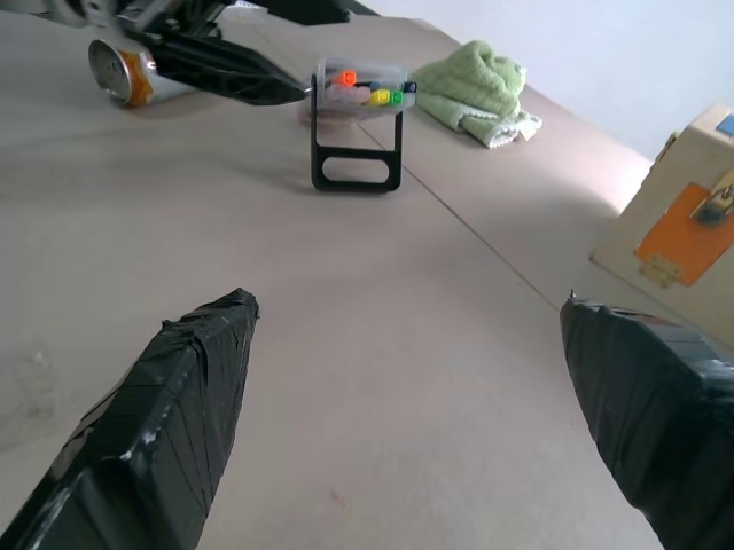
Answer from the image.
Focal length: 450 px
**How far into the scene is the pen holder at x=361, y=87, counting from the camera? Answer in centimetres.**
31.5

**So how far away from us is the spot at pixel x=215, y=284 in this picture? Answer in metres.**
0.264

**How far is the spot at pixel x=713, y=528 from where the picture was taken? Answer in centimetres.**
5.9

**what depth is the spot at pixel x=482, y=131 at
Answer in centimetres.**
47.7

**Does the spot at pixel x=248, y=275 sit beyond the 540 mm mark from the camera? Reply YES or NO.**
NO

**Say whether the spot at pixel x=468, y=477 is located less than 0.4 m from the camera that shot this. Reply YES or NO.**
YES

